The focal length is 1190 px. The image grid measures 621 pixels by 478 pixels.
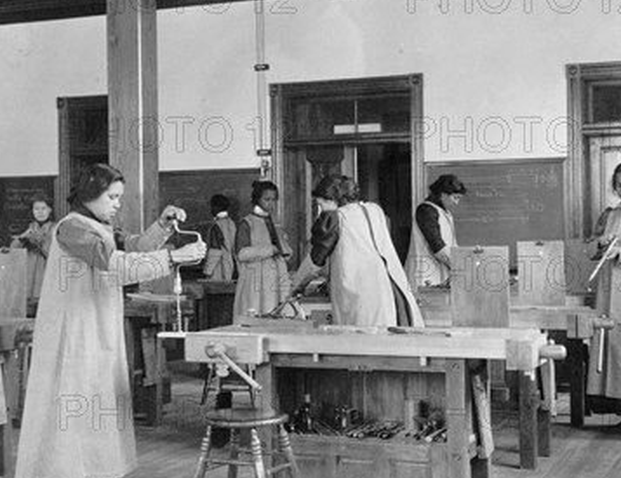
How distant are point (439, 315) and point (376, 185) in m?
4.87

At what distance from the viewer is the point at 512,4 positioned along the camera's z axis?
11.5m

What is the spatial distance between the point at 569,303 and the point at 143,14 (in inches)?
137

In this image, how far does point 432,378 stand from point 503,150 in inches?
245

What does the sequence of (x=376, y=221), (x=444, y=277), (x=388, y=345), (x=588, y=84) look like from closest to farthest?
(x=388, y=345), (x=376, y=221), (x=444, y=277), (x=588, y=84)

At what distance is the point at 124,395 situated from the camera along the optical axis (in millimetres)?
5425

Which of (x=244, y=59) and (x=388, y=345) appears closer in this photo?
(x=388, y=345)

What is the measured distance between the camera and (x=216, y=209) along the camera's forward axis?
1064 centimetres

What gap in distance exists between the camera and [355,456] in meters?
5.30

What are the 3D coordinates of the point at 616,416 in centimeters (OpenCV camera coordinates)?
(211, 123, 838)

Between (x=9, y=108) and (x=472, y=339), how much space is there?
30.8 feet

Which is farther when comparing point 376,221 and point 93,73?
point 93,73

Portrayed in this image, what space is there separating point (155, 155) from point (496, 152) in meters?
4.22

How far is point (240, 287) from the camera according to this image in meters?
9.58

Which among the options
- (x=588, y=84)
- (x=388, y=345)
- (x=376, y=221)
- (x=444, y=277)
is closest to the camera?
(x=388, y=345)

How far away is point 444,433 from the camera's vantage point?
209 inches

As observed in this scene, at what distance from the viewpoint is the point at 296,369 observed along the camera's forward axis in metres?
5.70

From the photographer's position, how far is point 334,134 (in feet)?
39.5

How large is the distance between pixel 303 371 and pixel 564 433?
263cm

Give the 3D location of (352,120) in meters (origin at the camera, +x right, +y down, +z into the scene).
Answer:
(0.42, -1.19, 12.04)

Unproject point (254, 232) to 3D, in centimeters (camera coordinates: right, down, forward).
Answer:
(-45, -6, 951)

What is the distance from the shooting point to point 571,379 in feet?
26.2

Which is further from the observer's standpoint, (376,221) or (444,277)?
(444,277)
